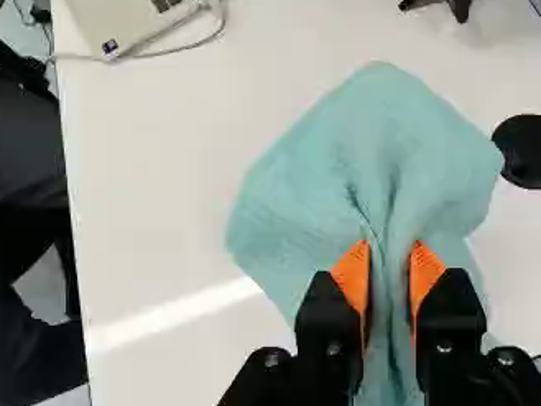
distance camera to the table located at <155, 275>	0.457 meters
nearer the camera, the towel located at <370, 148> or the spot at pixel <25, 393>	the towel located at <370, 148>
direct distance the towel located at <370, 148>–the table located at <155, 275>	0.335 meters
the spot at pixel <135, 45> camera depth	0.564 meters
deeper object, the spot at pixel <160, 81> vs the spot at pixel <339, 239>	the spot at pixel <160, 81>
